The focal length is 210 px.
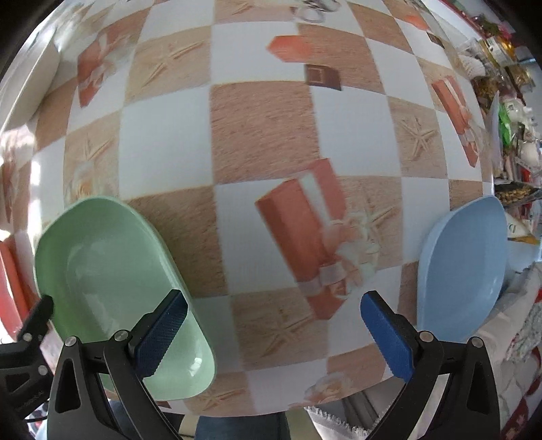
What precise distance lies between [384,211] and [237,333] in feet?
0.512

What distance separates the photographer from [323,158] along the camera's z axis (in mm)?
144

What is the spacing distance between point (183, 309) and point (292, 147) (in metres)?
0.128

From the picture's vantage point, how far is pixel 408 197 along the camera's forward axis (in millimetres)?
155

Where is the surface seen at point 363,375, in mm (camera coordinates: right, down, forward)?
(99, 159, 171)

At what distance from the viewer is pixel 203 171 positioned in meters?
0.137

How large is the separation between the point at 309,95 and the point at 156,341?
18.6 cm

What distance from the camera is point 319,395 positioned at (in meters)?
0.168

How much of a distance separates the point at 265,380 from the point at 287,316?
7.6 cm

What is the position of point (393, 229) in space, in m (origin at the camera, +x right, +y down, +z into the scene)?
(0.103, 0.000, 0.156)

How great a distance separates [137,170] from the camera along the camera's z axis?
0.425 feet

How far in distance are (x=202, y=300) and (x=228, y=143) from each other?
0.386 feet

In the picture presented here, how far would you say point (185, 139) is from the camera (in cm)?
13.2

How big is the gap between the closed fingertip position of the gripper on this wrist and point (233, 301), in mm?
40

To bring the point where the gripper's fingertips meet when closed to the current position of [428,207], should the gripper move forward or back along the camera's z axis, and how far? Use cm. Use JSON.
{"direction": "forward", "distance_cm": 3.0}

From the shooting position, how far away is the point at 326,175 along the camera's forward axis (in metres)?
0.145

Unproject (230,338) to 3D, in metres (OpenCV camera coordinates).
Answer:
(-0.034, 0.089, 0.152)

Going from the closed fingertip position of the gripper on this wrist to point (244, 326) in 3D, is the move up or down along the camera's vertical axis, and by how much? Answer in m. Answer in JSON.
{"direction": "down", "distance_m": 0.039}

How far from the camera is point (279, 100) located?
0.447ft

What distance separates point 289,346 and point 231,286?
0.073m

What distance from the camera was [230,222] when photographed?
143 millimetres

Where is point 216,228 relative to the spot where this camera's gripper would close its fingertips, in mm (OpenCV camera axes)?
(-40, -37, 13)
